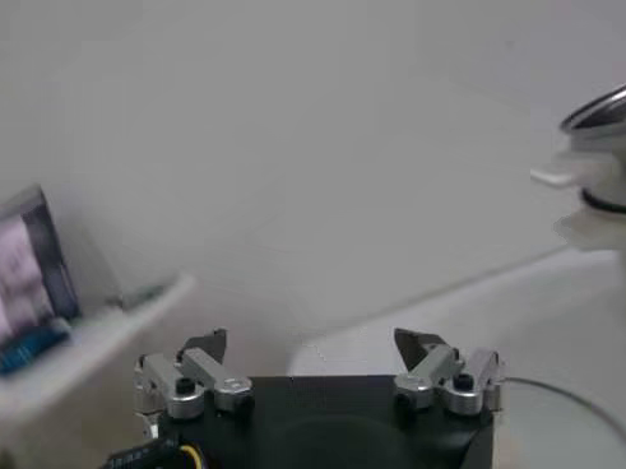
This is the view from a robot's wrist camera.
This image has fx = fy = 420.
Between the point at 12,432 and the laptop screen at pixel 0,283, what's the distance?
Looks like 38.6 centimeters.

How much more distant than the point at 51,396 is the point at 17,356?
Around 11.8 centimeters, I think.

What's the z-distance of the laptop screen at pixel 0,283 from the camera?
Approximately 78.4 centimeters.

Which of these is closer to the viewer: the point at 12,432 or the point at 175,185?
I'd say the point at 175,185.

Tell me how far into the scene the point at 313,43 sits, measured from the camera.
The point at 313,43 sits about 65.7 centimeters away.

